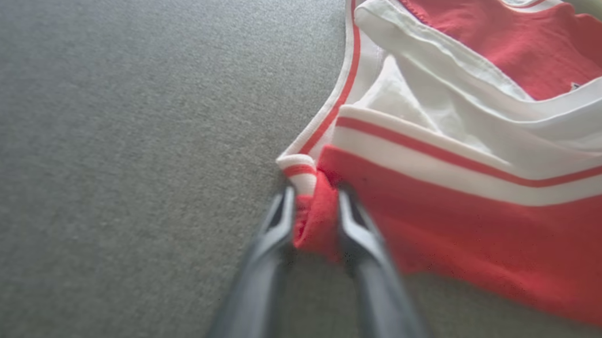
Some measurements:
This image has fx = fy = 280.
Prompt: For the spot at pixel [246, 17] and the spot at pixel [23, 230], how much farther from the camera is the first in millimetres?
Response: 60 millimetres

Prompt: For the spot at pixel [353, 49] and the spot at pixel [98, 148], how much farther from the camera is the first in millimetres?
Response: 39 millimetres

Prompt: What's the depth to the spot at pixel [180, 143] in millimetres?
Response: 102 millimetres

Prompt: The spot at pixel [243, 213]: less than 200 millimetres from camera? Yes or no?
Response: Yes

